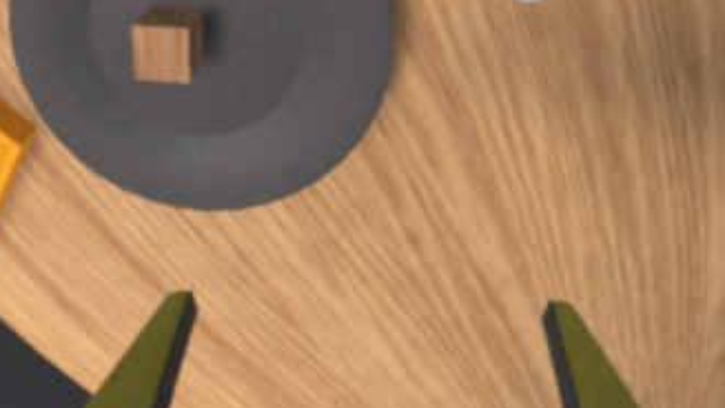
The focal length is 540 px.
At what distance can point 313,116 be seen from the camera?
29.6 centimetres

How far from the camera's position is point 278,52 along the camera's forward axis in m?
0.278

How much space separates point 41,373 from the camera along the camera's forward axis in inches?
65.82

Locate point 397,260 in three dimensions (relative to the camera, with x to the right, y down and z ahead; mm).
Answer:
(25, 41, 385)

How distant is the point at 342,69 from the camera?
27.8 centimetres

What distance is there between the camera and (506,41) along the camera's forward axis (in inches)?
11.07

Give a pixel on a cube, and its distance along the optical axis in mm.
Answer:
[167, 45], 242 mm

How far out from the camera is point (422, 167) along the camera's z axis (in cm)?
33.4

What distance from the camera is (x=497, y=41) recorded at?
281mm

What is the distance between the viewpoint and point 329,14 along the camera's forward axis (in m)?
0.260

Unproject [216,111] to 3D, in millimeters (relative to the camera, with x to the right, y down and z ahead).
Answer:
(-85, -52, 300)

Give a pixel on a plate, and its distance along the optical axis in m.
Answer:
(258, 23), 0.267 m
